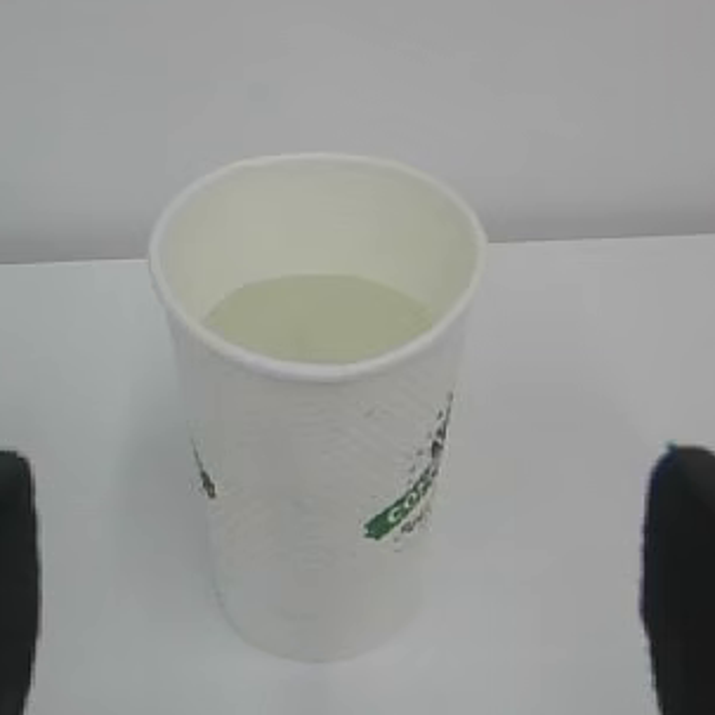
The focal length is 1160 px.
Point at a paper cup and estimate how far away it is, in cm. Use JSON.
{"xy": [315, 456], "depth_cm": 25.1}
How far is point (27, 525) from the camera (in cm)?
11.5
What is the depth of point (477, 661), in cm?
31.1
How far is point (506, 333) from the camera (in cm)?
43.3
